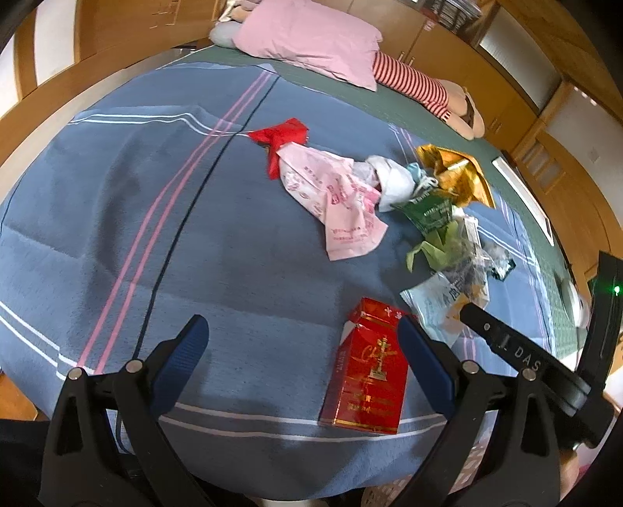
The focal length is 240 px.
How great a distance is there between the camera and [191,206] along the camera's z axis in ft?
0.677

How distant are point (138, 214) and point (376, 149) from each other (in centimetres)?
37.0

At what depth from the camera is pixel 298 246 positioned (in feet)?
0.718

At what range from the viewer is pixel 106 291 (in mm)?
136

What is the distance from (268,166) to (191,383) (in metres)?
0.226

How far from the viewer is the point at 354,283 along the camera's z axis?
21.6 centimetres

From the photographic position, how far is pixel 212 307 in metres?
0.166

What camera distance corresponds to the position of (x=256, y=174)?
253 mm

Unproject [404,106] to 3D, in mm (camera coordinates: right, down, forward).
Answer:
(361, -505, 671)

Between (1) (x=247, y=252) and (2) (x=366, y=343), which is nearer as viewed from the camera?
(2) (x=366, y=343)

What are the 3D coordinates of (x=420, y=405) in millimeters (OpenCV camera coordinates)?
(109, 141, 166)

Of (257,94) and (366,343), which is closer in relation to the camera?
(366,343)

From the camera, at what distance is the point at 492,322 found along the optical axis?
0.127 m

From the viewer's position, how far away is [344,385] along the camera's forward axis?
0.462 feet

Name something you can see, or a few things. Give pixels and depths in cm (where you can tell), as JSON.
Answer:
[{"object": "pink wrapper", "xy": [335, 199], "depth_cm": 21.5}, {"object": "green packet", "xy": [426, 212], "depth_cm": 23.6}, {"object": "pink pillow", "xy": [311, 34]}, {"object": "gold foil bag", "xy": [455, 172], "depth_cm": 25.5}, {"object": "blue striped blanket", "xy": [163, 233], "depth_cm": 18.3}, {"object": "red cigarette box", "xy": [365, 374], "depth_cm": 14.8}]

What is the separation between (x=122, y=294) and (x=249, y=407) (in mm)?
126

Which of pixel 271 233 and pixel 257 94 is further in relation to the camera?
pixel 257 94

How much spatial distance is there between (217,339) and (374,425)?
128 mm
